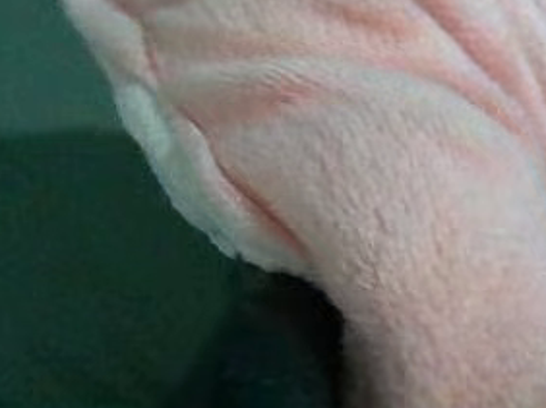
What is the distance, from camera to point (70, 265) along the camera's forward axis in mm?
308

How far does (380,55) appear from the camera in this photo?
87mm

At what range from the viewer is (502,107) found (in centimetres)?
9.0

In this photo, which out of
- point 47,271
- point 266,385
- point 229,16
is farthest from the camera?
point 47,271

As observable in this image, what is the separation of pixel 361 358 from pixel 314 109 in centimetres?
2.6

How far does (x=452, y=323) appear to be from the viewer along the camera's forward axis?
61 millimetres

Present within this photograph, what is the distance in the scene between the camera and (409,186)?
0.067 metres

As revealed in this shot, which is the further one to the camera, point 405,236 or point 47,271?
point 47,271

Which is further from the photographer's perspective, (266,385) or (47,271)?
(47,271)

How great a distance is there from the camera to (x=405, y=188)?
0.067 meters

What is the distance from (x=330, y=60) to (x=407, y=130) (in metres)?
0.017

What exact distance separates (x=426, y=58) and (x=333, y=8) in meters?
0.012

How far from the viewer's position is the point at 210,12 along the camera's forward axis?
0.092 meters

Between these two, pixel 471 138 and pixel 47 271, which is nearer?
pixel 471 138

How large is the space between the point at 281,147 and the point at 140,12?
1.38 inches

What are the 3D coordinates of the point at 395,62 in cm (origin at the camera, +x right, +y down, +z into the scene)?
(1.4, -1.6, 8.7)

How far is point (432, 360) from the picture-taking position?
61 mm

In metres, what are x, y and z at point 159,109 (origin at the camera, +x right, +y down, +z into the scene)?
(-0.013, -0.011, 0.094)

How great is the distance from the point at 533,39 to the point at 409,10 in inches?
0.82

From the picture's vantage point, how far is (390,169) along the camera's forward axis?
0.224ft

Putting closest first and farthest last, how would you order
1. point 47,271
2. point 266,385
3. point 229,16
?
point 266,385
point 229,16
point 47,271

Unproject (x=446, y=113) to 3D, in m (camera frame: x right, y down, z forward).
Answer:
(0.017, -0.009, 0.075)

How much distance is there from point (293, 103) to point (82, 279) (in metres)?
0.239
